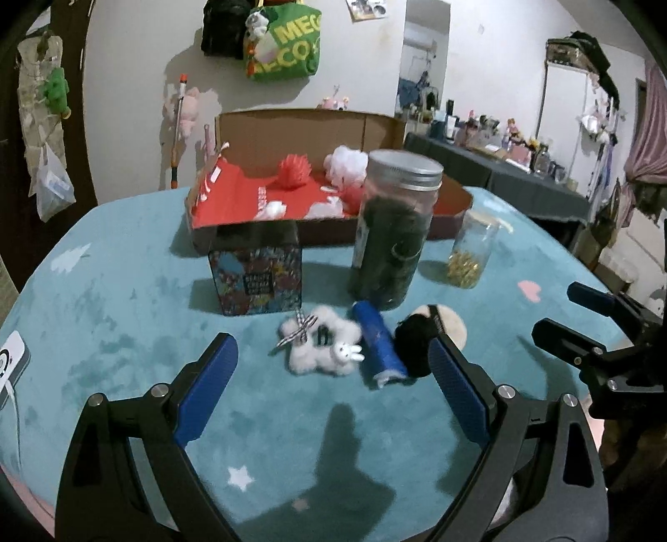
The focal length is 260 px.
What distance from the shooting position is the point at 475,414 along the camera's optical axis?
0.063 meters

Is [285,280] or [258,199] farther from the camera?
[258,199]

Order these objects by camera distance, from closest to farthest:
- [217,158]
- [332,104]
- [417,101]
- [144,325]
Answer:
[144,325] → [217,158] → [332,104] → [417,101]

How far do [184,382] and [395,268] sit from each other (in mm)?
165

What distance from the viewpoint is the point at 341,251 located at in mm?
294

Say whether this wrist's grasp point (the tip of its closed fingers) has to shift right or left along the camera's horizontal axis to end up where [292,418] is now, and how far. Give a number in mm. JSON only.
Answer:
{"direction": "left", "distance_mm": 24}

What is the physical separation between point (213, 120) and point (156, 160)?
0.371 m

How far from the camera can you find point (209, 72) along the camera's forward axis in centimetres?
84.8

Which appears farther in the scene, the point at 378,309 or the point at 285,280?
the point at 378,309

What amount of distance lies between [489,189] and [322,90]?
2.907ft

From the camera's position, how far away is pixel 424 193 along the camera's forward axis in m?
0.161

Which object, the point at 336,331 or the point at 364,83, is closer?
the point at 336,331

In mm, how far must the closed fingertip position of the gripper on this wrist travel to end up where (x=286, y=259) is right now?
74

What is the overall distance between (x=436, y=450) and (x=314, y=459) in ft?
0.253

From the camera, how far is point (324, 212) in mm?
327

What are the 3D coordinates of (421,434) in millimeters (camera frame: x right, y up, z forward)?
(58, -108, 133)

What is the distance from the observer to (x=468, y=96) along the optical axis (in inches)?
45.61

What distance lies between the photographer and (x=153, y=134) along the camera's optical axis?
943 millimetres

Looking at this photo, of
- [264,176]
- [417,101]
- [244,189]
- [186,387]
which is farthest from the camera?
[417,101]

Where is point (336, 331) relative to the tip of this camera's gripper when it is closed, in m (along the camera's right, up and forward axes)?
(0.004, -0.014, 0.057)

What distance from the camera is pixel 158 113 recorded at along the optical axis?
2.906 ft

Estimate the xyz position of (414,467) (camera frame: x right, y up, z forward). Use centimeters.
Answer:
(5.0, -12.1, 11.4)

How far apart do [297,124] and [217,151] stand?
0.156m

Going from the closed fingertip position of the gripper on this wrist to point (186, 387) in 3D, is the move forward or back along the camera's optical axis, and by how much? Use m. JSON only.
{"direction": "back", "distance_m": 0.062}

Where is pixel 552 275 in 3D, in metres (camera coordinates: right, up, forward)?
(0.351, -0.015, 0.295)

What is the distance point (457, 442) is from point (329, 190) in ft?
1.321

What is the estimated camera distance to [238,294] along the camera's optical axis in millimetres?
191
